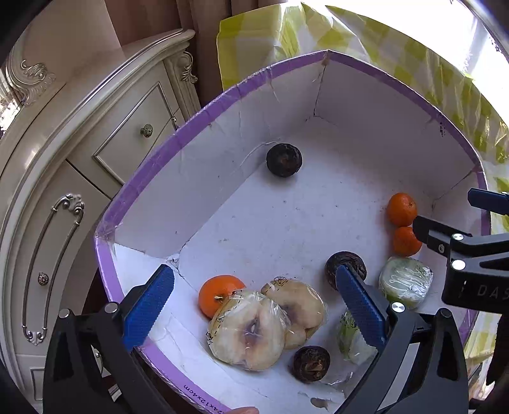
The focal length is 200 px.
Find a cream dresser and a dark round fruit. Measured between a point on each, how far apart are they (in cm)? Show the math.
Cream dresser: pixel (105, 107), depth: about 20.8 cm
Dark round fruit: pixel (283, 157), depth: about 21.7 cm
Gap across the image: about 29.0 cm
Depth gap = 21.7 - 20.8 = 0.9 cm
Distance = sqrt(gap across the image^2 + depth gap^2) = sqrt(29.0^2 + 0.9^2) = 29.0 cm
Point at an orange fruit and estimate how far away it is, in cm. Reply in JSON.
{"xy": [218, 288], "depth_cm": 15.6}
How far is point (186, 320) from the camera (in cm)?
12.7
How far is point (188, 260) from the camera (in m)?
0.198
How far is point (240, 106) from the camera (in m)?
0.151
